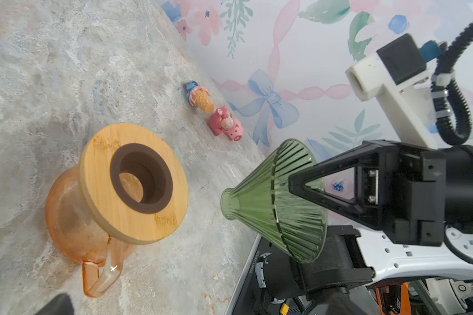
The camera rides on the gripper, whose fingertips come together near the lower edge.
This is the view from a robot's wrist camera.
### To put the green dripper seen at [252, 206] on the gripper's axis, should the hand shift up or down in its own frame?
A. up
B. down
B

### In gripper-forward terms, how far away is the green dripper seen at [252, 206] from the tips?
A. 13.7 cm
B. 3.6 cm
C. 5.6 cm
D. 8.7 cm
A

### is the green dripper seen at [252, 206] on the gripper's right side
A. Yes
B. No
A

